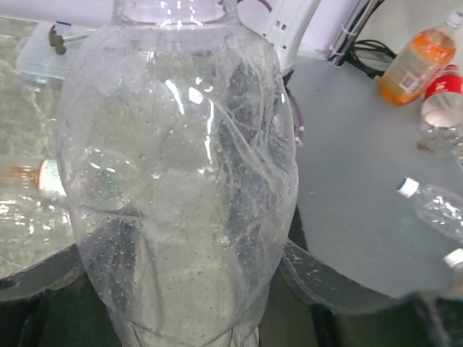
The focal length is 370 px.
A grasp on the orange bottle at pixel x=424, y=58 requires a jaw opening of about 8 centimetres.
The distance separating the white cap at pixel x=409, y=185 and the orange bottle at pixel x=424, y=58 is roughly 29 centimetres.
